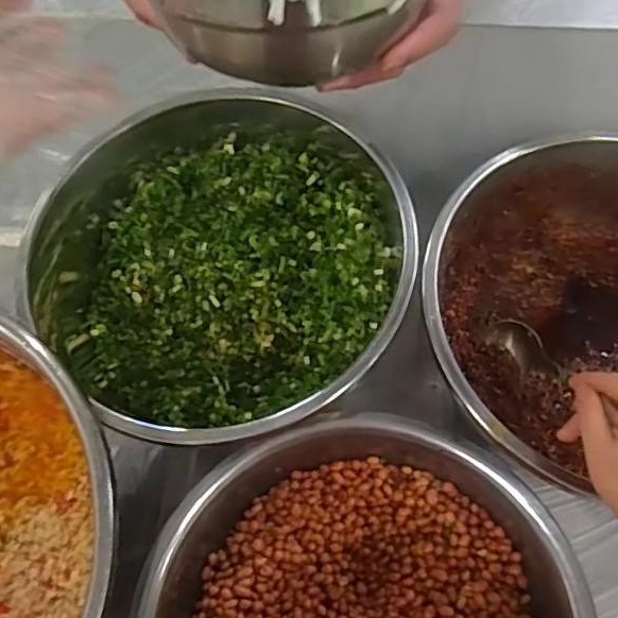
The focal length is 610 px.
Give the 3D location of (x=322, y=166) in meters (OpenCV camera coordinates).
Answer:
(0.015, -0.147, 0.654)

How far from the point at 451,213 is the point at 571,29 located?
18.1cm

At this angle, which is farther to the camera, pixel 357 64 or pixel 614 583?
pixel 614 583

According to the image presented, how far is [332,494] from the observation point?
563 millimetres

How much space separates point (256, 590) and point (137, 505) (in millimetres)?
161

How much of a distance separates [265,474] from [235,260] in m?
0.217

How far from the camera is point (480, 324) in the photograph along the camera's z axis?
0.629m

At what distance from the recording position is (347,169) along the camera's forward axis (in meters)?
0.647

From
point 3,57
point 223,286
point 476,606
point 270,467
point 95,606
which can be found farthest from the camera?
point 223,286

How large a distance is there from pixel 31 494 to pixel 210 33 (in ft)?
1.230

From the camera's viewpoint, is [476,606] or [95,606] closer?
[95,606]

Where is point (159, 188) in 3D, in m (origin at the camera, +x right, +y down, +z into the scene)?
(-0.156, -0.125, 0.665)

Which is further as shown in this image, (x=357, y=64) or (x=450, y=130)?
(x=450, y=130)

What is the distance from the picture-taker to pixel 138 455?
0.635 metres

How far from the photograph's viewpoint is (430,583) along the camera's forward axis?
1.697 feet

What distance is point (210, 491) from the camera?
52.5 cm

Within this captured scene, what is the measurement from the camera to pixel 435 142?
0.627 metres

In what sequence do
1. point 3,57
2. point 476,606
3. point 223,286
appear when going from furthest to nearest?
point 223,286
point 476,606
point 3,57

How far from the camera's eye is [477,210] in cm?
59.6

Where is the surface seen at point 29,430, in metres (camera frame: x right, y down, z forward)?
(-0.236, 0.105, 0.524)

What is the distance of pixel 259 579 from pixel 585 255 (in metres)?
0.462

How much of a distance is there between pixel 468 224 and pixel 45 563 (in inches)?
18.78

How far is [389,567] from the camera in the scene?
21.71 inches
